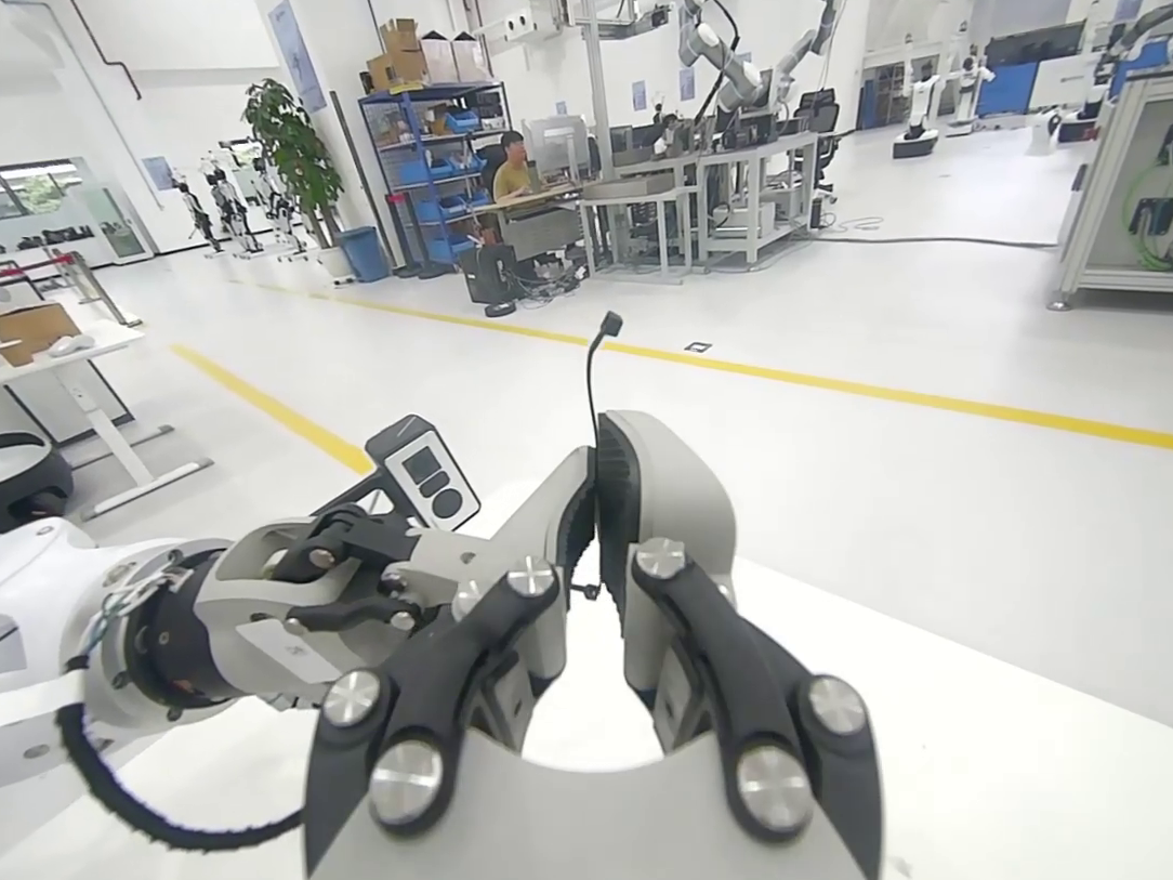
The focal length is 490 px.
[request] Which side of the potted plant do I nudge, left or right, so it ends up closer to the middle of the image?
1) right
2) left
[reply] 2
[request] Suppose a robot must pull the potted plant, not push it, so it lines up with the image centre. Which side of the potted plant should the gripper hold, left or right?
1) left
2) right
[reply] 2
